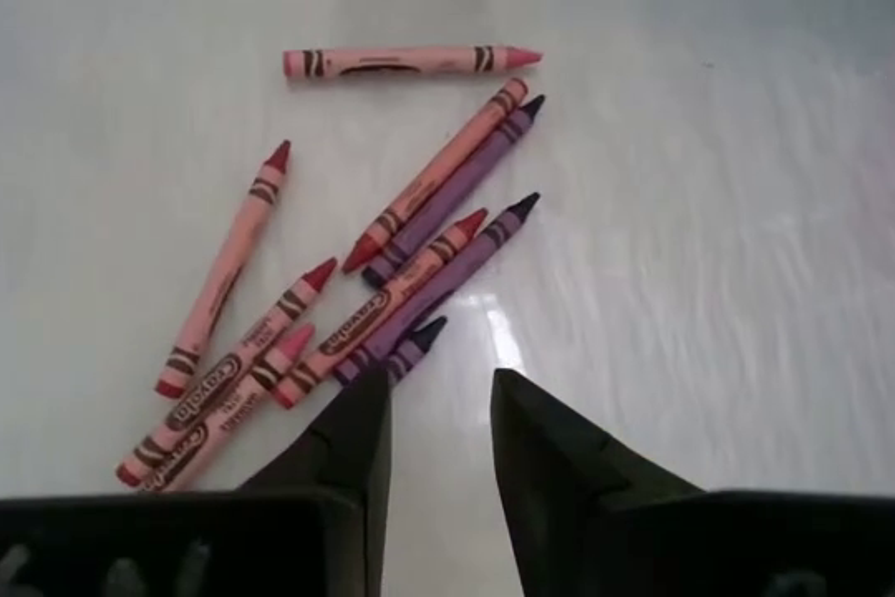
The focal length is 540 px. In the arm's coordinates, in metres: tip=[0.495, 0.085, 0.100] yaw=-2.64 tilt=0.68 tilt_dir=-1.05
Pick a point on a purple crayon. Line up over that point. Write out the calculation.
Purple crayon: at (391, 352)
Going straight down, the gripper lands at: (425, 423)
Error right in the image ≈ -0.011 m
Error up in the image ≈ 0.022 m
Image right, in the arm's axes = (cos(yaw), sin(yaw)) = (cos(-2.64), sin(-2.64)) = (-0.877, -0.481)
Image up, in the arm's axes = (-sin(yaw), cos(yaw)) = (0.481, -0.877)
Move = error right · image right + error up · image up = -0.011 · (-0.877, -0.481) + 0.022 · (0.481, -0.877) = (0.020, -0.014) m
Target = tip + move = (0.495, 0.085) + (0.020, -0.014) = (0.515, 0.071) m
Length of the move = √(0.020² + (-0.014)²) = 0.024 m
Already lined up (within 0.02 m)? 0.024 ≥ 0.02, so no
